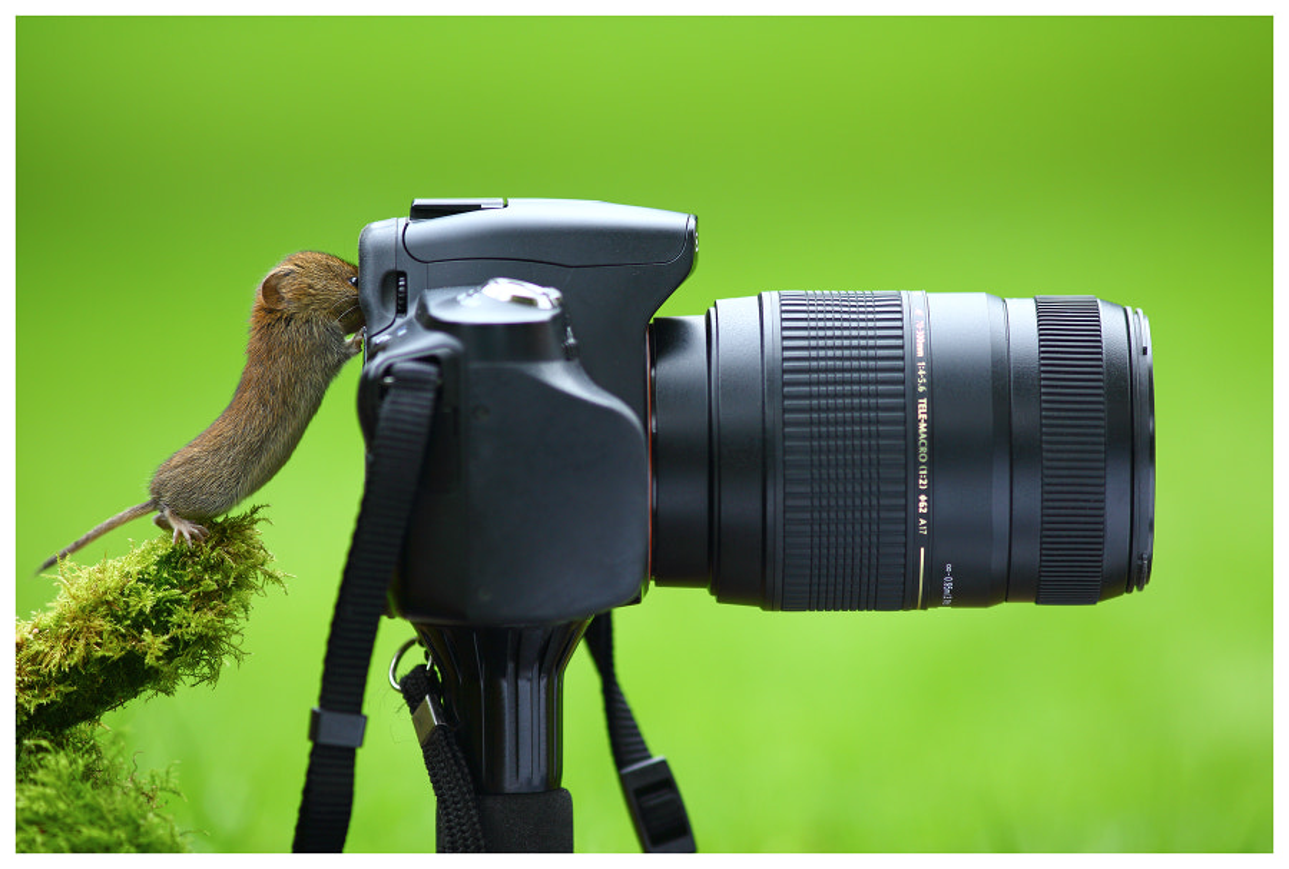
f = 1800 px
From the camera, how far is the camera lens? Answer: 42.6 cm
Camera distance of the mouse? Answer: 45.0 cm
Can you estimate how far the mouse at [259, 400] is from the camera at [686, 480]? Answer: 11.0 cm
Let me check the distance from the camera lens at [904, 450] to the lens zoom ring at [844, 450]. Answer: 1.4 cm
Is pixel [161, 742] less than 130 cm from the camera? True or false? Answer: true
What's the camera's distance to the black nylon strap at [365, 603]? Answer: 38.6 cm
